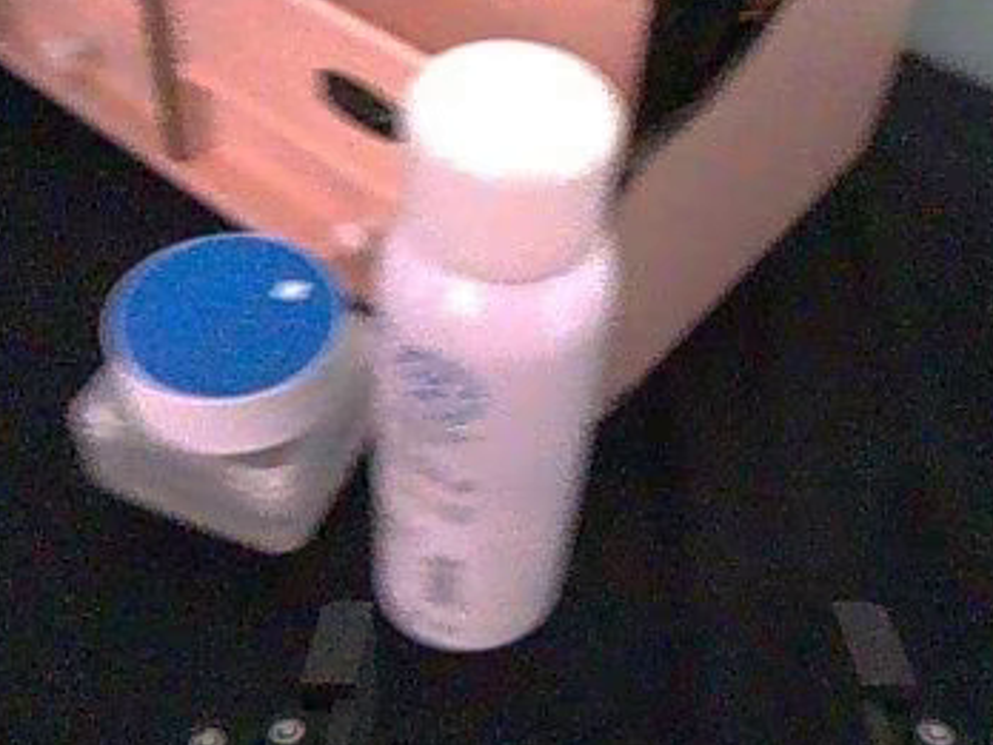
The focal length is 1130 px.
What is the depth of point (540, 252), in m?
0.182
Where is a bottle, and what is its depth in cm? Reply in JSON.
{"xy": [495, 289], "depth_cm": 18.7}
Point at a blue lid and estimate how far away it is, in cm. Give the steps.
Location: (223, 318)
Endpoints: (107, 316), (340, 316)
Apparent span = 340 − 107 = 233 px
True span ≈ 5.3 cm
Distance from the camera = focal length × true span ÷ apparent span = 1130 × 5.3 ÷ 233 = 25.7 cm
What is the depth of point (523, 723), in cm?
25.9
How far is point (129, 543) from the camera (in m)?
0.279
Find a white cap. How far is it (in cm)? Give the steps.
Location: (515, 127)
Endpoints: (510, 281), (517, 42)
Apparent span = √((517 − 510)² + (281 − 42)²) = 239 px
True span ≈ 4.0 cm
Distance from the camera = focal length × true span ÷ apparent span = 1130 × 4.0 ÷ 239 = 18.9 cm
